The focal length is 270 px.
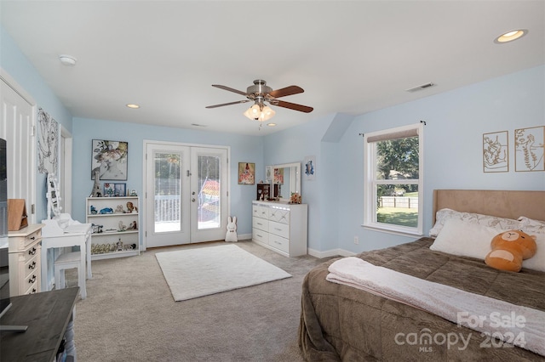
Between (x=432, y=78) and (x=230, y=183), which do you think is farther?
(x=230, y=183)

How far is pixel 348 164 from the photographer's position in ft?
14.9

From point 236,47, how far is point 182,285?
9.00ft

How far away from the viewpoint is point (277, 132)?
5.84 metres

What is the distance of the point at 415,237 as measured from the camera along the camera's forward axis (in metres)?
3.54

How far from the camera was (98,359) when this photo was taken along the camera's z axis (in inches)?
76.4

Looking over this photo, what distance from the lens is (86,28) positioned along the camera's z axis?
1.94 meters

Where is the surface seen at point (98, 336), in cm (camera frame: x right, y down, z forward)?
(-145, 130, 222)

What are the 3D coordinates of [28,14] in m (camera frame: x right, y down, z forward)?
(-1.63, -1.11, 1.78)

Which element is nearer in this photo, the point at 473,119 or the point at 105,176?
the point at 473,119

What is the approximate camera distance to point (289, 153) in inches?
213

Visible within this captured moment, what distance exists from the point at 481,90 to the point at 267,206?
370cm

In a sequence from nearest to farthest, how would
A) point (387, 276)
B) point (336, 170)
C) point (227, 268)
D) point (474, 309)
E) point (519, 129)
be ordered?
point (474, 309)
point (387, 276)
point (519, 129)
point (227, 268)
point (336, 170)

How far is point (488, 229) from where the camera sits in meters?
2.40

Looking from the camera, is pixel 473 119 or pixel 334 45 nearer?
pixel 334 45

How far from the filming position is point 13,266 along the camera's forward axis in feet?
5.96

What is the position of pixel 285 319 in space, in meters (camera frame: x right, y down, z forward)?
(0.12, 1.30, 2.51)

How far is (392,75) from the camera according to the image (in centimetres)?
276

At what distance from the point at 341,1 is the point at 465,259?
2.23 metres

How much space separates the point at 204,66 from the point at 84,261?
247 centimetres

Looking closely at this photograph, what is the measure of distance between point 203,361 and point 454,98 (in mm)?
3731

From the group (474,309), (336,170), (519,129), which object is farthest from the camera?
(336,170)

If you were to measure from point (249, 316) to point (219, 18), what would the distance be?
8.29 ft
